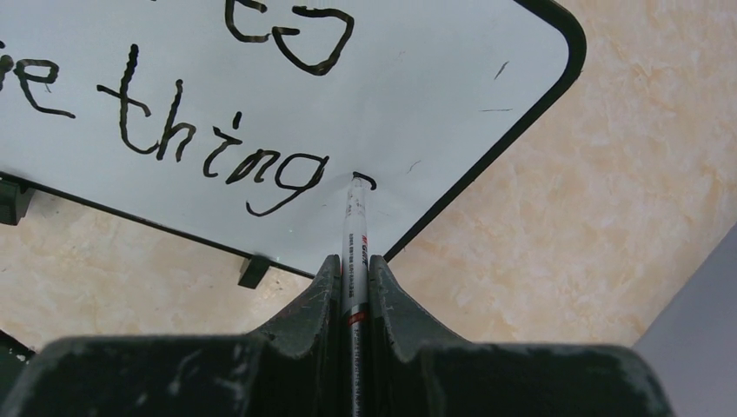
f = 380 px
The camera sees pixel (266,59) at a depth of 14.5 cm.
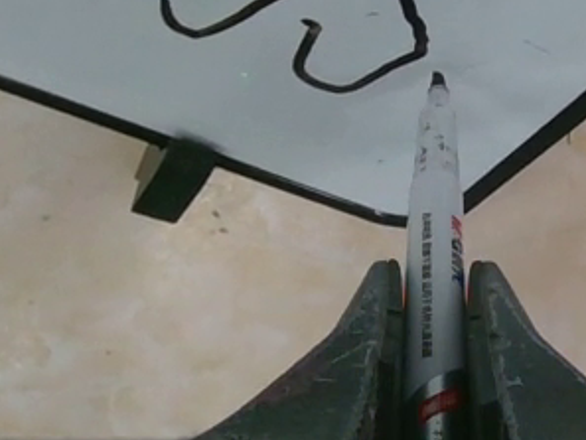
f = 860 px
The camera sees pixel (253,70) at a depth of 20.4 cm.
